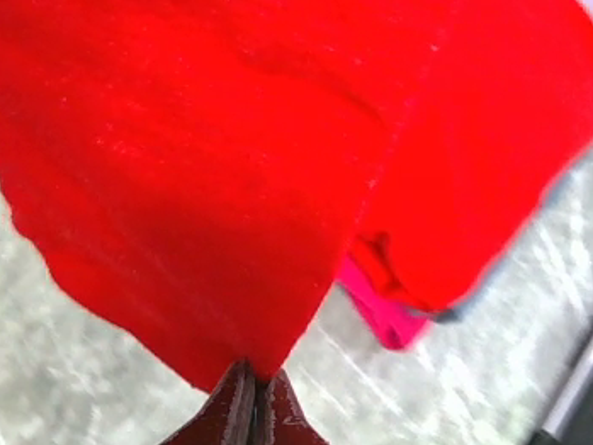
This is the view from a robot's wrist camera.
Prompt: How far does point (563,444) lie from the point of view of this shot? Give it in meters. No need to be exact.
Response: 0.40

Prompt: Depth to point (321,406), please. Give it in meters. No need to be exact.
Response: 0.33

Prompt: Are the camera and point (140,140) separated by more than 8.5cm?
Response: Yes

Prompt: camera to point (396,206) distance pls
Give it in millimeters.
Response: 310

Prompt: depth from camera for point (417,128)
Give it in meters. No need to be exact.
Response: 0.34

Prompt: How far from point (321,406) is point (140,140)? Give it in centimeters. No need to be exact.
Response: 23

